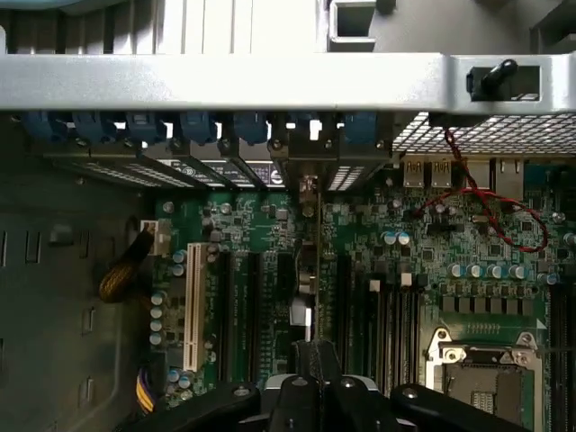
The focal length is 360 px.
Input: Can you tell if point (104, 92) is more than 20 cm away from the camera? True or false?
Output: False.
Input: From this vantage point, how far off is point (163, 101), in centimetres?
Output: Somewhere near 10.2 cm.
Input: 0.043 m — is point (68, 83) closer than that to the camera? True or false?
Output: False.
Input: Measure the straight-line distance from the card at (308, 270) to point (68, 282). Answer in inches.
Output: I get 4.8 in.
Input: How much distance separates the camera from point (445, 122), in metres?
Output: Maybe 0.117 m.
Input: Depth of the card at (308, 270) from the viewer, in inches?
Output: Estimated at 7.3 in.
